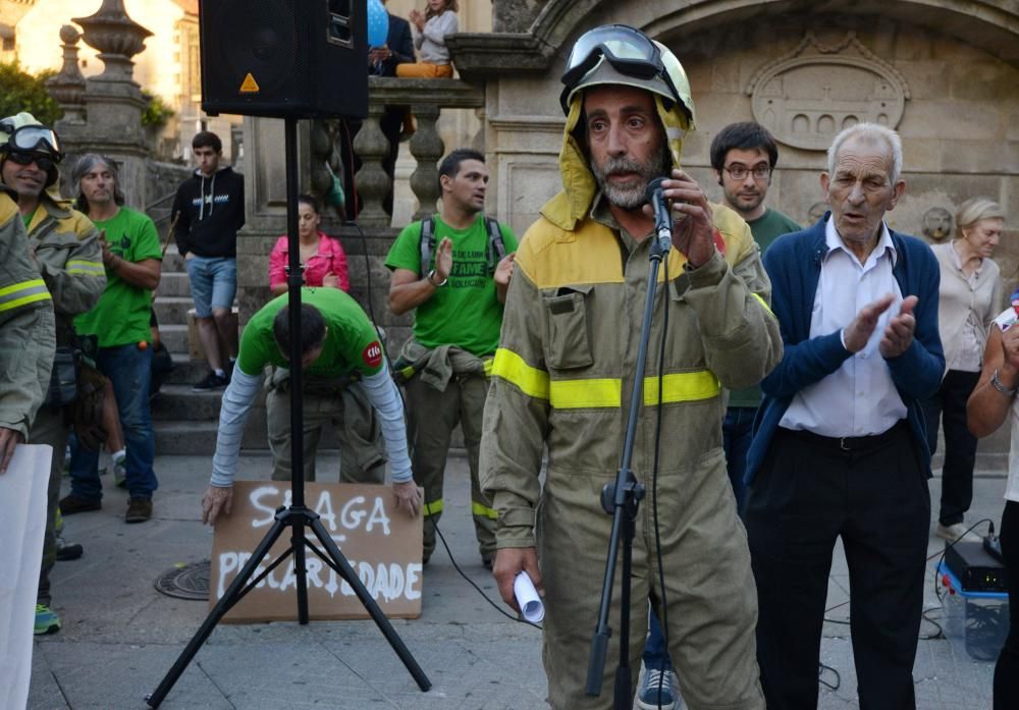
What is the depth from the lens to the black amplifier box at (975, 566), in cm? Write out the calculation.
Opposite edges: (945, 566), (1004, 566)
Actual size across the line of sight ≈ 24.7 cm
Size in pixels = 1004 − 945 = 59 px
Focal length ≈ 1190 px
Depth = focal length × actual size / size in pixels = 1190 × 24.7 / 59 = 498.2 cm
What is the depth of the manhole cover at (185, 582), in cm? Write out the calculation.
Opposite edges: (153, 583), (209, 583)
Actual size across the line of sight ≈ 27.8 cm
Size in pixels = 209 − 153 = 56 px
Depth = focal length × actual size / size in pixels = 1190 × 27.8 / 56 = 590.8 cm
